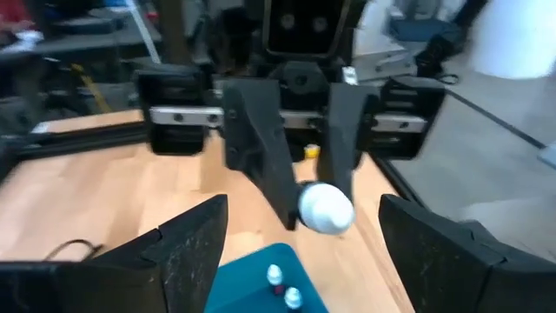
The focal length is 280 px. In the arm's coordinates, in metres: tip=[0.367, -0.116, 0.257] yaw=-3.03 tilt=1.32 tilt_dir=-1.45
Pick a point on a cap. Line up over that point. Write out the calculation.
Cap: at (327, 209)
Where the gripper would land: (306, 208)
Error right in the image ≈ 0.006 m
Error up in the image ≈ -0.008 m
Image right, in the arm's axes = (cos(yaw), sin(yaw)) = (cos(-3.03), sin(-3.03)) = (-0.994, -0.111)
Image up, in the arm's axes = (-sin(yaw), cos(yaw)) = (0.111, -0.994)
Move = error right × image right + error up × image up = 0.006 × (-0.994, -0.111) + (-0.008) × (0.111, -0.994) = (-0.007, 0.007) m
New position = tip + move = (0.367, -0.116) + (-0.007, 0.007) = (0.360, -0.109) m
Distance to move = √((-0.007)² + 0.007²) = 0.010 m
Lined up before moving (within 0.02 m)? 0.010 < 0.02, so yes
